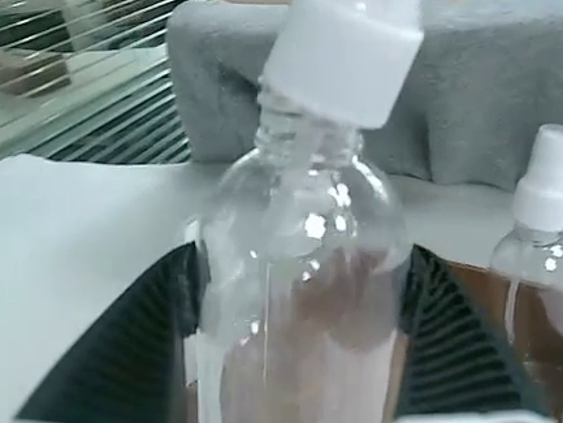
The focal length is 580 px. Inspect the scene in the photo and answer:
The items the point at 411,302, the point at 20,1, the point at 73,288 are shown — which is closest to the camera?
the point at 411,302

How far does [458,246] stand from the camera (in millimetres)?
428

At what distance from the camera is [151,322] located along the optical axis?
4.13 inches

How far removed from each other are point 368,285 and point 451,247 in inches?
12.69

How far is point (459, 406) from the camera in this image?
0.086 metres

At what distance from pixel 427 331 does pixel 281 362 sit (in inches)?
1.48

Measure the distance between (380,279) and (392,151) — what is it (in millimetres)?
351

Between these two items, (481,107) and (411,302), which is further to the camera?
(481,107)

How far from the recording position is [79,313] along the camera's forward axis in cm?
45.5

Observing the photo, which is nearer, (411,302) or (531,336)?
(411,302)

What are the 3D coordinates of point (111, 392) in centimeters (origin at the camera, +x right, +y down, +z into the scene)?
(-2.4, 2.6, 8.8)

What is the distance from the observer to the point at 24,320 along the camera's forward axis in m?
0.460

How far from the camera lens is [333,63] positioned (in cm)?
9.9

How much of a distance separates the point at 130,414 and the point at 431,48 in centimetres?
27.6

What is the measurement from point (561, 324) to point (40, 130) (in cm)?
75.0

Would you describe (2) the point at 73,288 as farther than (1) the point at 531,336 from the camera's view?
Yes

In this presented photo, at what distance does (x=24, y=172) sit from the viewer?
2.404 ft

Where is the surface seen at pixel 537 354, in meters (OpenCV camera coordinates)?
(0.130, 0.072, 0.297)

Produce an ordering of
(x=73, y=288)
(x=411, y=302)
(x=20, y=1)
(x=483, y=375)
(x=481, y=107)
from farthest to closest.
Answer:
(x=20, y=1)
(x=73, y=288)
(x=481, y=107)
(x=411, y=302)
(x=483, y=375)

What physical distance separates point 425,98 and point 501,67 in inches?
2.32

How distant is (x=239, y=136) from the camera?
523 millimetres

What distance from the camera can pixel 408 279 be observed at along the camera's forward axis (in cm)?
12.9

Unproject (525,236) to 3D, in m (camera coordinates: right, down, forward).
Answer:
(0.104, 0.011, 0.246)
